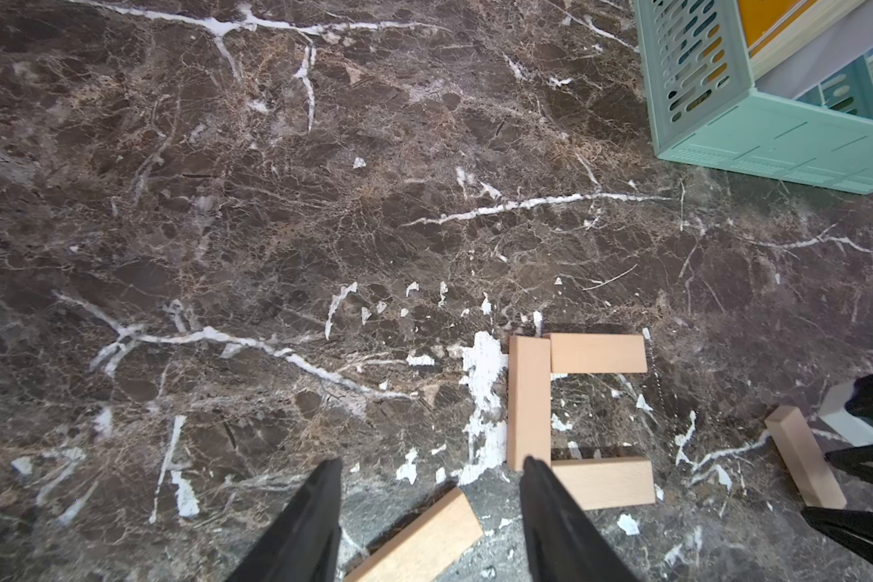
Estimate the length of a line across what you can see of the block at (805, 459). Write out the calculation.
Physical size ≈ 3.4 cm
Edges: (788, 469), (821, 451)
Size in pixels = √((821 - 788)² + (469 - 451)²) = 38 px
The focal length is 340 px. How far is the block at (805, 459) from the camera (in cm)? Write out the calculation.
Distance = focal length · physical size / size in pixels = 340 · 3.4 / 38 = 30.4 cm
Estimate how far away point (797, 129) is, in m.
0.303
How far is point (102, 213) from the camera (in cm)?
21.8
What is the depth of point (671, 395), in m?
0.301
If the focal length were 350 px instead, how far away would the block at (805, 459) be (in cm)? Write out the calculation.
Distance = focal length · physical size / size in pixels = 350 · 3.4 / 38 = 31.3 cm
